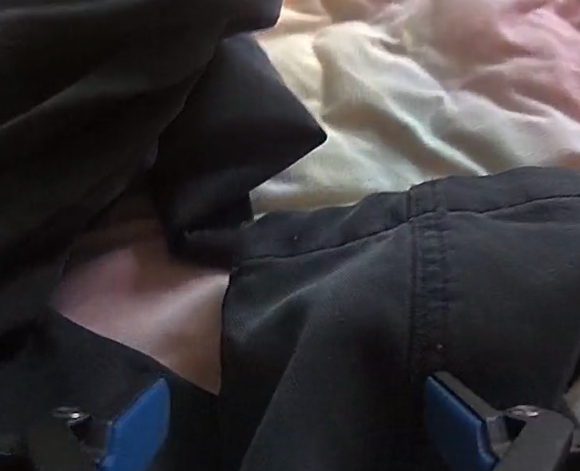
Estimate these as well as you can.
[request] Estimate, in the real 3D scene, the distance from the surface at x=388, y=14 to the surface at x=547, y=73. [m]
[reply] Approx. 0.107 m
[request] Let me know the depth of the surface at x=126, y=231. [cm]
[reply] Approx. 27.5 cm
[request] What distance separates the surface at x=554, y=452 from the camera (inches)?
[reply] Approx. 3.0 in
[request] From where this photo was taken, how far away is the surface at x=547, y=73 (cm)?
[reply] Approx. 32.9 cm
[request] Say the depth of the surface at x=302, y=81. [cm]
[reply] Approx. 32.9 cm
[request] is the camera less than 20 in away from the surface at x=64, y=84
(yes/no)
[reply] Yes
